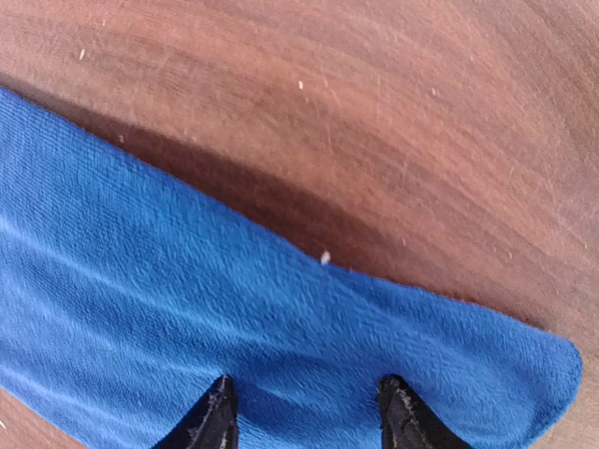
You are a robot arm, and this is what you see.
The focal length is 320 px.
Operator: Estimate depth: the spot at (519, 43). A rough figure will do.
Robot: about 8 centimeters
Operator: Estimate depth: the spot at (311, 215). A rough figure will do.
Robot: about 9 centimeters
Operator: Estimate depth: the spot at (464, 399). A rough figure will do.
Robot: about 9 centimeters
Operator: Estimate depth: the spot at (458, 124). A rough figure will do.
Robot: about 8 centimeters
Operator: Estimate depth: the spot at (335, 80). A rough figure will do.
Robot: about 8 centimeters
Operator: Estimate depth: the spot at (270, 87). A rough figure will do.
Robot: about 8 centimeters
